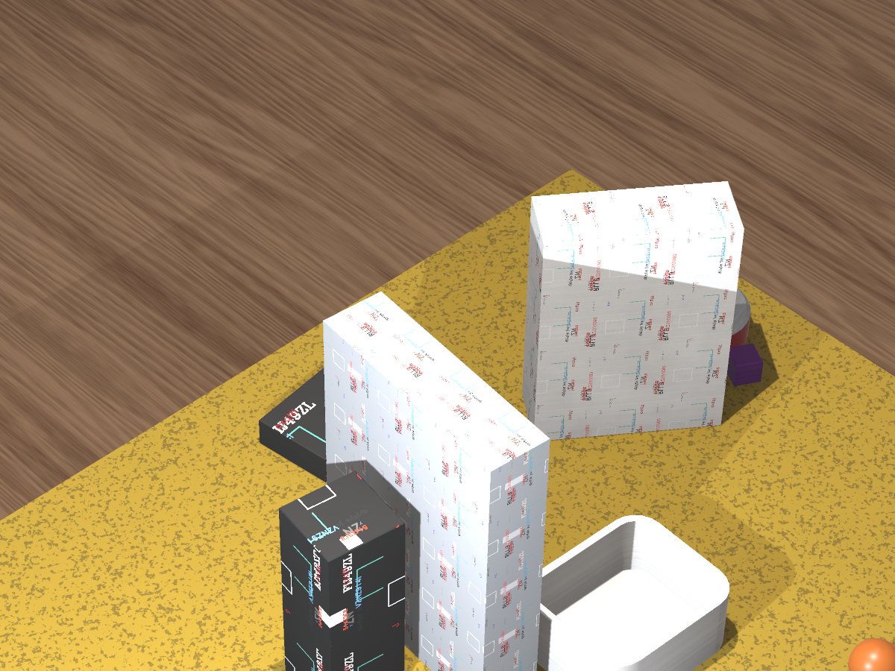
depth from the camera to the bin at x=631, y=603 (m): 2.1
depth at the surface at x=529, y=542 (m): 1.9
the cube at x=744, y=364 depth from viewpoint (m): 2.3
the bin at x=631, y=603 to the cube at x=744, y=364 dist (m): 0.3
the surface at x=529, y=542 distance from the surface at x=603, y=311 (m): 0.3
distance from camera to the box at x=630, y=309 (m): 2.2
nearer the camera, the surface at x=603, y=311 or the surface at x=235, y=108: surface at x=603, y=311
